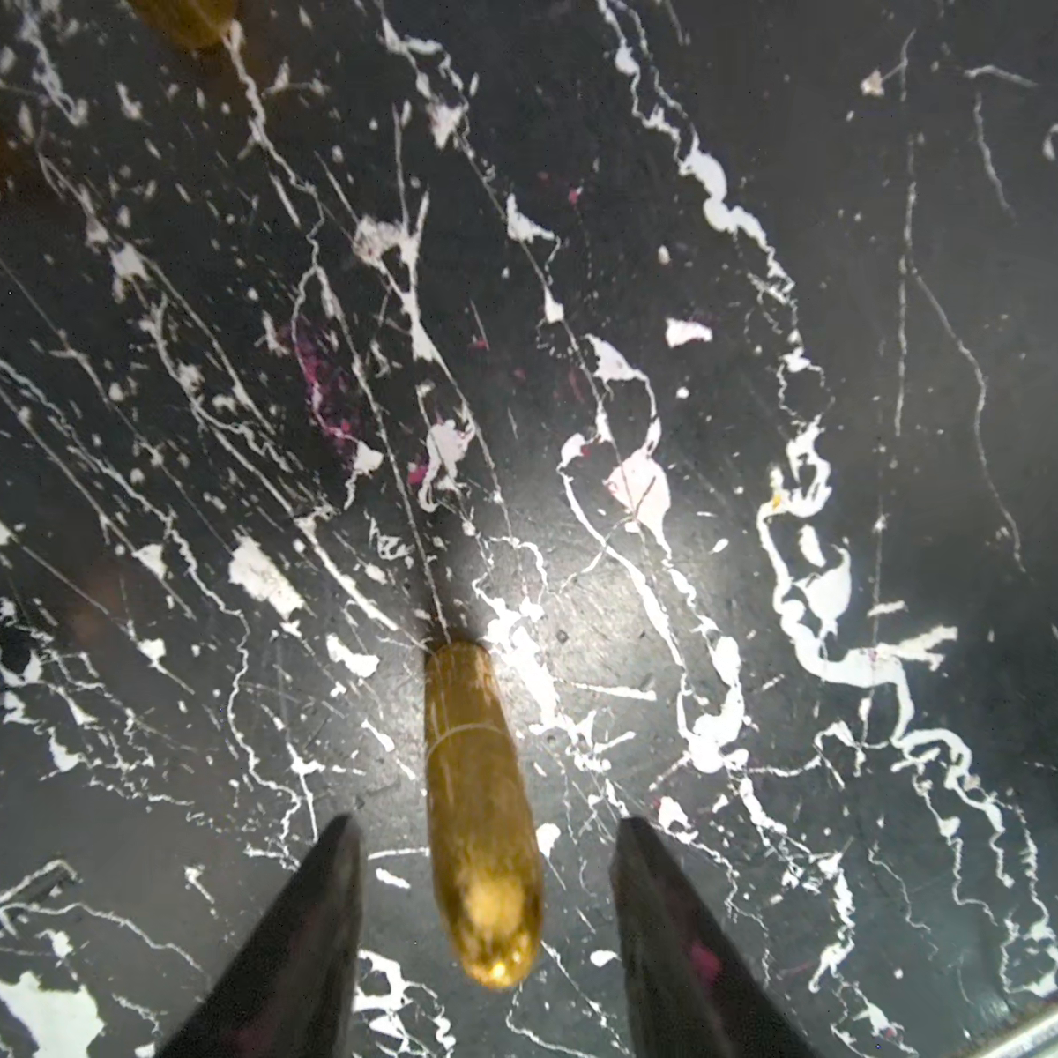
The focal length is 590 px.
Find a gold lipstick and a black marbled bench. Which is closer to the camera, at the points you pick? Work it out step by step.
Gold lipstick: at (481, 805), depth ≈ 10.0 cm
Black marbled bench: at (953, 367), depth ≈ 14.4 cm
Depths: 10.0 < 14.4
Closer to the camera: gold lipstick
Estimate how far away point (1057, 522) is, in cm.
16.1
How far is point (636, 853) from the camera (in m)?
0.086
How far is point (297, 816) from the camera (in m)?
0.157
